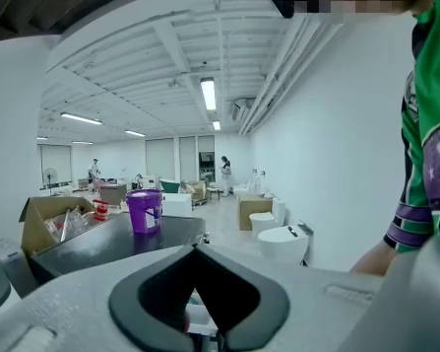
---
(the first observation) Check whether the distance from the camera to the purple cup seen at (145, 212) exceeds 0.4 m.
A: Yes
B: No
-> A: Yes
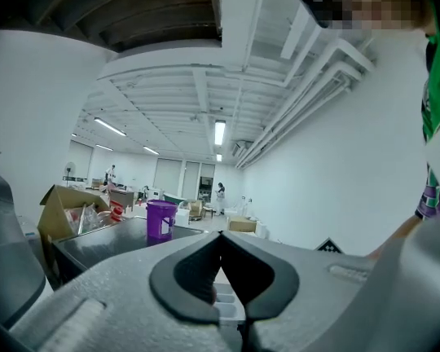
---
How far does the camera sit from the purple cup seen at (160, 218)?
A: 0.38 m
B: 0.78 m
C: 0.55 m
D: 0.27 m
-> C: 0.55 m
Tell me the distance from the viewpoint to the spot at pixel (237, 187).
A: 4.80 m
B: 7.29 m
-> A: 4.80 m
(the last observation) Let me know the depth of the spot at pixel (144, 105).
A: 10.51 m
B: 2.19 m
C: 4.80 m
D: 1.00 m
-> B: 2.19 m
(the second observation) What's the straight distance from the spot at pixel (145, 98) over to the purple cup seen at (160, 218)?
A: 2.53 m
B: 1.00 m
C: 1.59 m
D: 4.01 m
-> A: 2.53 m
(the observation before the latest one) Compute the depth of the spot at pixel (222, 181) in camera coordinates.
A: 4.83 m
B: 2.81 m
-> A: 4.83 m
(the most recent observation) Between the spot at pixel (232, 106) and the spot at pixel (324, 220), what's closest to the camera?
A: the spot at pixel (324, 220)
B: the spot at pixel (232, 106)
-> A: the spot at pixel (324, 220)
